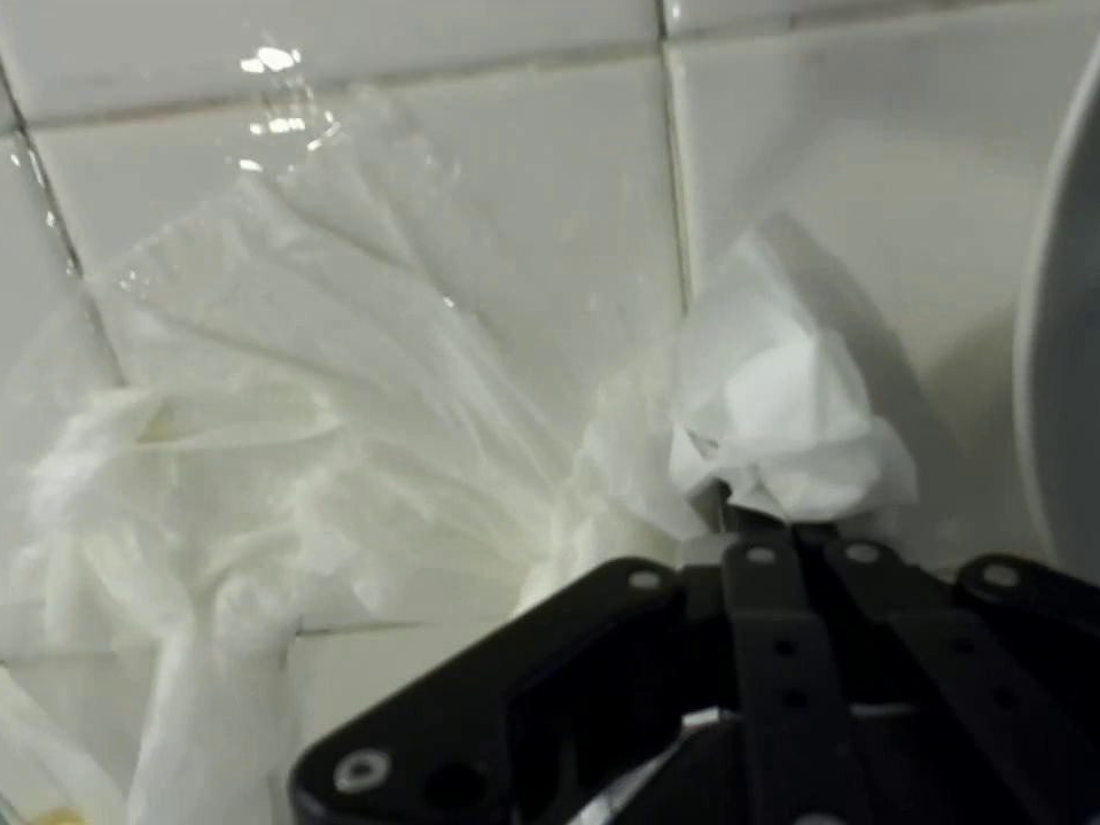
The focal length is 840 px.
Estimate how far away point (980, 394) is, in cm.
16.7
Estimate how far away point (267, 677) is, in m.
0.194
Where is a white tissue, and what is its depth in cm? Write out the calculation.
Pixel: (783, 436)
Edge pixels: (695, 300), (822, 521)
Span in pixels = √((822 - 695)² + (521 - 300)²) = 255 px
Real span ≈ 4.7 cm
Depth = focal length × real span / span in pixels = 840 × 4.7 / 255 = 15.5 cm
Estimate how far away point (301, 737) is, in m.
0.204
